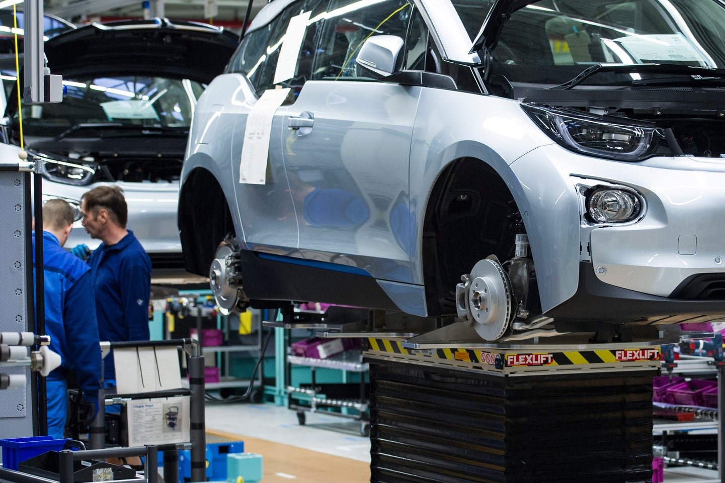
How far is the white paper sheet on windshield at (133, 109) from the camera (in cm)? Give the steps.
Edges: (103, 109), (154, 109)
True size ≈ 34.8 cm
Size in the image = 154 - 103 = 51 px
Focal length ≈ 2440 px
Depth = focal length × true size / size in the image = 2440 × 34.8 / 51 = 1664.9 cm
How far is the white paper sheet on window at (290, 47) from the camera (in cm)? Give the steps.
Edges: (299, 13), (281, 82)
True size ≈ 29.0 cm
Size in the image = √((299 - 281)² + (82 - 13)²) = 71 px
Depth = focal length × true size / size in the image = 2440 × 29.0 / 71 = 996.6 cm
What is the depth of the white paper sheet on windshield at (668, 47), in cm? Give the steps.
Edges: (613, 39), (711, 64)
True size ≈ 34.0 cm
Size in the image = √((711 - 613)² + (64 - 39)²) = 101 px
Depth = focal length × true size / size in the image = 2440 × 34.0 / 101 = 821.4 cm
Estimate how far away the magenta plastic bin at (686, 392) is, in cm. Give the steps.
Edges: (666, 386), (715, 388)
True size ≈ 28.7 cm
Size in the image = √((715 - 666)² + (388 - 386)²) = 49 px
Depth = focal length × true size / size in the image = 2440 × 28.7 / 49 = 1429.1 cm
